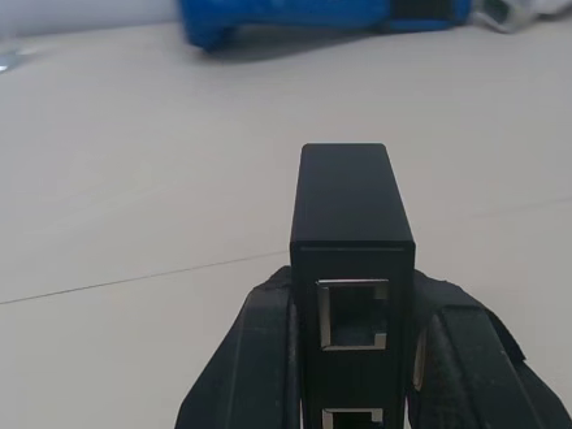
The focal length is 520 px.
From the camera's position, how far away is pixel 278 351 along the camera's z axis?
6.7 cm

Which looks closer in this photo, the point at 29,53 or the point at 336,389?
the point at 336,389

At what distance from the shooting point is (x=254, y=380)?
6.4 centimetres

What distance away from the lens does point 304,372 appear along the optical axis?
0.08 m

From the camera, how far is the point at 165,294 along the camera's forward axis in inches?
8.36

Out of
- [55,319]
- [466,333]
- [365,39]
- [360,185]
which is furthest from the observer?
[365,39]

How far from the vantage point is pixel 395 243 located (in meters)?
0.08

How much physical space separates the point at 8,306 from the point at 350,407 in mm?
178

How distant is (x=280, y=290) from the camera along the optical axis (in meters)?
0.08

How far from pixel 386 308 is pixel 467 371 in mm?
19

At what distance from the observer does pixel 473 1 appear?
51.5 cm

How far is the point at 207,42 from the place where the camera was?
45.1cm

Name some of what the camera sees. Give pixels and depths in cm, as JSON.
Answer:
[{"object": "small black box", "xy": [349, 268], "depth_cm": 7.8}]

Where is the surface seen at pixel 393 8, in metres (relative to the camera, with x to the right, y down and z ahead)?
(0.101, -0.193, 0.487)

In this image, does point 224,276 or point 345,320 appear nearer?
point 345,320

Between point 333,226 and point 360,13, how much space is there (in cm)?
43.8

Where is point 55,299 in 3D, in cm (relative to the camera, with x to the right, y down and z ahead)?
(-9.5, 3.5, 21.4)
